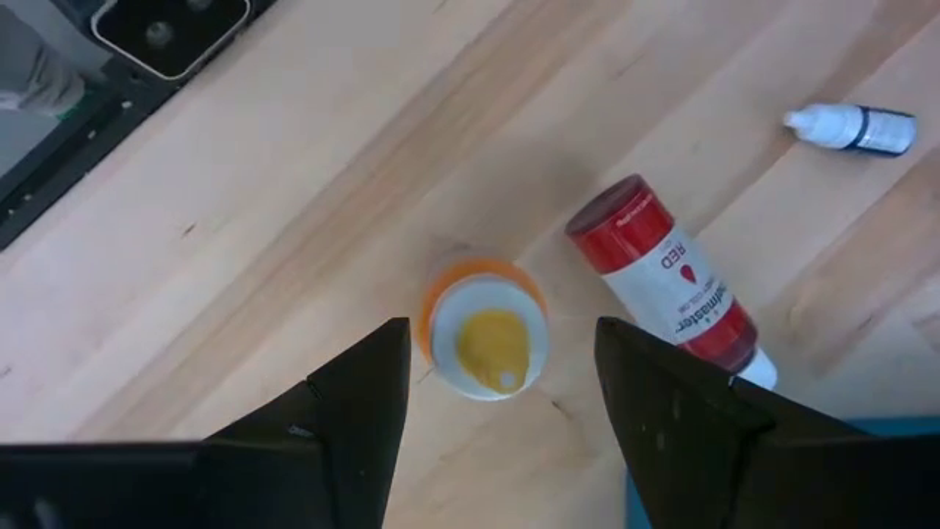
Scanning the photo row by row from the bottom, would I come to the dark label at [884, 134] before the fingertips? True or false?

False.

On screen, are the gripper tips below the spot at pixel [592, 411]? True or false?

False.

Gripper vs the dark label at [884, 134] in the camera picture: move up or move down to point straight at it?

Up, in the camera frame.

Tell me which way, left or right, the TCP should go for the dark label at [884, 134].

The answer is right.

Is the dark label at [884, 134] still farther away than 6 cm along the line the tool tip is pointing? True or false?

true

